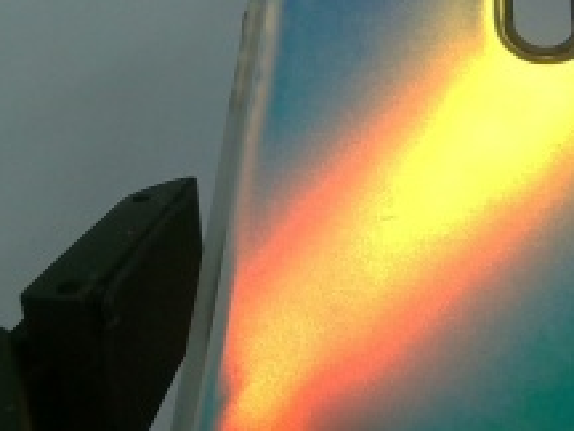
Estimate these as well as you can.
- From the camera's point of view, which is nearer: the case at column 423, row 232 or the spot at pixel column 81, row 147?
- the case at column 423, row 232
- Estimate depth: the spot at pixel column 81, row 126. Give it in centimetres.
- 19.8 cm
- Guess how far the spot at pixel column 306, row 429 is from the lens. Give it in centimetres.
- 8.0 cm
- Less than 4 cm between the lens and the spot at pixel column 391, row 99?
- no
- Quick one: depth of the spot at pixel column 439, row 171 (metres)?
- 0.087 m
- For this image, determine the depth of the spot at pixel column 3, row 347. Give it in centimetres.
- 7.1 cm
